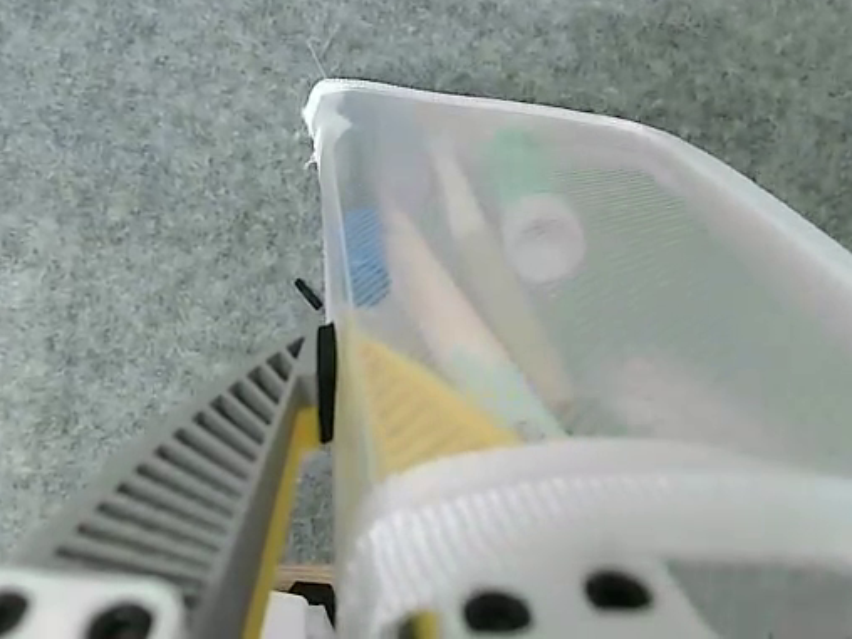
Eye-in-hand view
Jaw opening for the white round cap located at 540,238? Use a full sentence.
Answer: The estimated width of the white round cap located at 540,238 is 0.8 in.
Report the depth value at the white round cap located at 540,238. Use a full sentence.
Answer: The camera is separated from the white round cap located at 540,238 by 8.0 in.
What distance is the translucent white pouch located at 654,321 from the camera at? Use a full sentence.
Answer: From where the picture was taken, the translucent white pouch located at 654,321 is about 7.7 in away.
